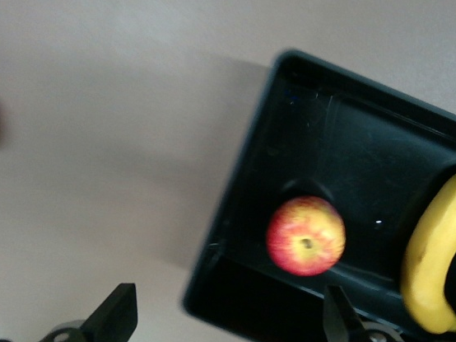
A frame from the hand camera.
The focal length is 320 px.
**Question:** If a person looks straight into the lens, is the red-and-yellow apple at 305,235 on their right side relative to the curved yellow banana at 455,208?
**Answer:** Yes.

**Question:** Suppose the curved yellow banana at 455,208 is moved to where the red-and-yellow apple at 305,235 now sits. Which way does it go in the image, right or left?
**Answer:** Left.

